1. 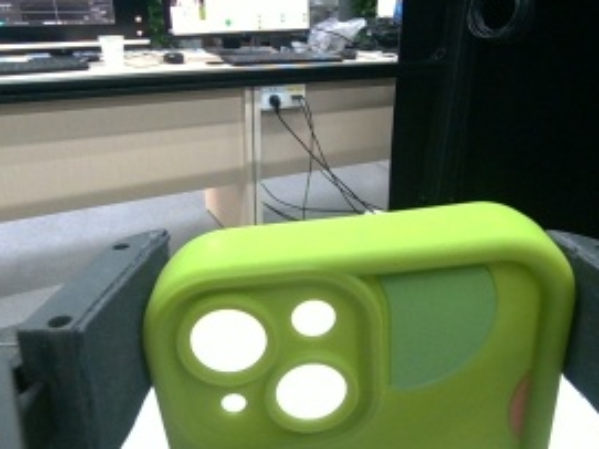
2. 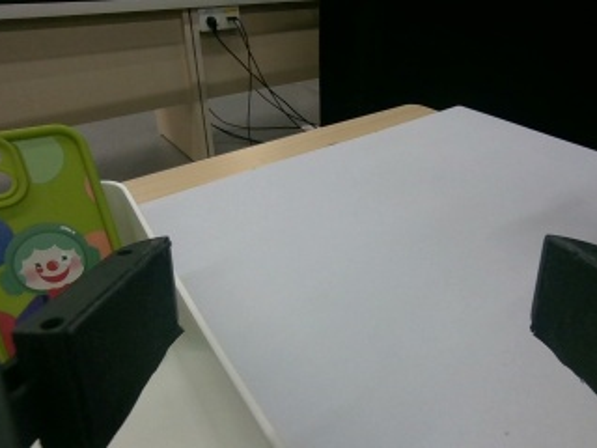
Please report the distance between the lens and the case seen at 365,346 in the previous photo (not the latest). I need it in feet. 0.3 feet.
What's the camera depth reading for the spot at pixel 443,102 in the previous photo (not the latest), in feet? 4.7 feet.
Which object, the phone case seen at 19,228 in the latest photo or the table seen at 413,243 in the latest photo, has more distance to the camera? The table.
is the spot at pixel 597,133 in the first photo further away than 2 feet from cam Yes.
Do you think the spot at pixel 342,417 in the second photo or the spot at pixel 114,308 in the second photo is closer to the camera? The spot at pixel 114,308 in the second photo.
